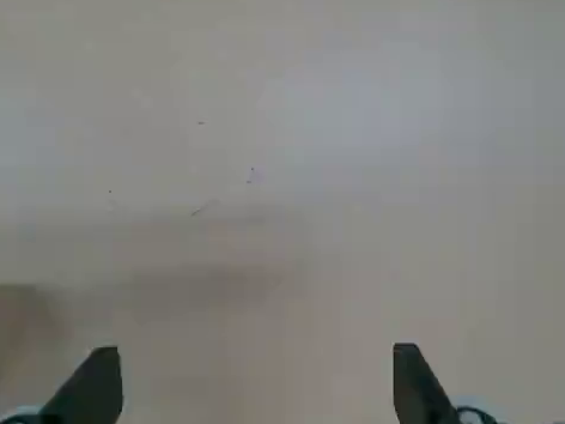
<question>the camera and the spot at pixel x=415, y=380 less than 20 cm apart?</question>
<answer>yes</answer>
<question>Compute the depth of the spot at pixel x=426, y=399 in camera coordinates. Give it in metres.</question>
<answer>0.109</answer>
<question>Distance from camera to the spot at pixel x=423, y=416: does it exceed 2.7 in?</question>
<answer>yes</answer>
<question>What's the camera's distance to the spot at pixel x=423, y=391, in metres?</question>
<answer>0.113</answer>
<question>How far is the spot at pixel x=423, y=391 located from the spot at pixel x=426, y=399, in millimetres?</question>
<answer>4</answer>
